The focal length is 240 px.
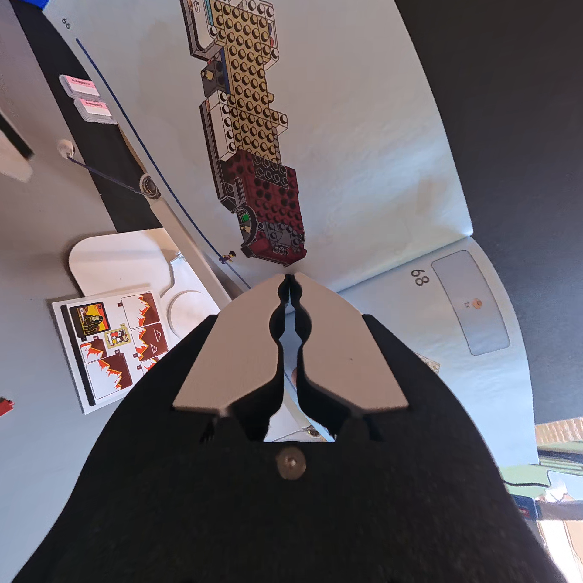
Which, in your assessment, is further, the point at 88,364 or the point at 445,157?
the point at 88,364

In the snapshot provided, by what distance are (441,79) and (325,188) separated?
0.190 ft

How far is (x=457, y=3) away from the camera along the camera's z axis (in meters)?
0.09

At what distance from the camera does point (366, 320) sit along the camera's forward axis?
0.09 meters

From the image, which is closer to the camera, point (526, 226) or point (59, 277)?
point (526, 226)

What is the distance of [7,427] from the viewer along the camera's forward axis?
0.17m

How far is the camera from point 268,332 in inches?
3.43

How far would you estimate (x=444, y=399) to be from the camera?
65mm

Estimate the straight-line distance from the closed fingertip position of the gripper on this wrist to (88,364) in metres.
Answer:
0.20

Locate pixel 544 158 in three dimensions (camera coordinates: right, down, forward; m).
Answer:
(0.109, -0.057, 0.106)

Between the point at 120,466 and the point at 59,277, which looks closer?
the point at 120,466

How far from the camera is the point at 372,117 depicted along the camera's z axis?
0.10 metres

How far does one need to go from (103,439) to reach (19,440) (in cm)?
20.7

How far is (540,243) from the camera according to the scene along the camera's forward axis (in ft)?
0.37

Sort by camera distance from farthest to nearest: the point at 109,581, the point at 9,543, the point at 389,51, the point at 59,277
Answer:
the point at 59,277, the point at 9,543, the point at 389,51, the point at 109,581

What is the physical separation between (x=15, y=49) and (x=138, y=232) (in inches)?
7.63

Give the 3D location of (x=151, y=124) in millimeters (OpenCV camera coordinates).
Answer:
(-68, -81, 119)

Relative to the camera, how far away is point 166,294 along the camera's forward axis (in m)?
0.28

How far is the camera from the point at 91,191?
0.826ft

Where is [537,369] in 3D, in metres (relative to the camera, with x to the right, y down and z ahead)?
(0.138, 0.044, 0.138)

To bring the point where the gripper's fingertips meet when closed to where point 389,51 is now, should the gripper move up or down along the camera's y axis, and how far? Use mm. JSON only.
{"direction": "up", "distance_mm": 84}

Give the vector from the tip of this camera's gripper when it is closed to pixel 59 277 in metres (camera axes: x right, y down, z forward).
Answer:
(-0.205, -0.004, 0.072)

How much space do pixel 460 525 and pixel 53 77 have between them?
43.4 cm

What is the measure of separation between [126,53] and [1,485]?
27.4cm

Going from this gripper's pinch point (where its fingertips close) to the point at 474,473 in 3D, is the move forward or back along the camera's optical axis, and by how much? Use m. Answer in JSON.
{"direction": "back", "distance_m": 0.093}

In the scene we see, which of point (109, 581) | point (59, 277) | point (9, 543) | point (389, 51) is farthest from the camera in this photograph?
point (59, 277)

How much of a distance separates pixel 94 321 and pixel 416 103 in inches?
11.16
